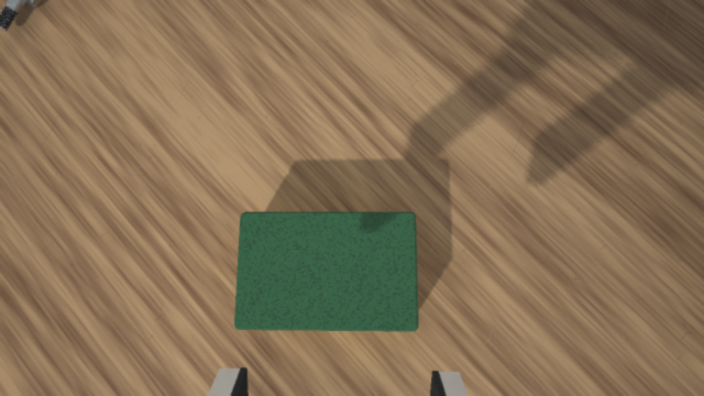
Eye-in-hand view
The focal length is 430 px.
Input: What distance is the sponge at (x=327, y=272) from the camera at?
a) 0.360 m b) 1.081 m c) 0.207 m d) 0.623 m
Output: c
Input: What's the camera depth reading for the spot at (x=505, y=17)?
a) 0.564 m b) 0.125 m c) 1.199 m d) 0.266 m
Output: d
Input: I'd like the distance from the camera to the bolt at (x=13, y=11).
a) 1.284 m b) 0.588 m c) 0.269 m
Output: c
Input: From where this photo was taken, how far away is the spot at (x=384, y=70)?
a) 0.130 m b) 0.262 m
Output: b
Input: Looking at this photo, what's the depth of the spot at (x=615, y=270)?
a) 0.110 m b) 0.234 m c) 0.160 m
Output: b
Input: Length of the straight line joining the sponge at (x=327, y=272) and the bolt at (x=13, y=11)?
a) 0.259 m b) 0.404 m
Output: a
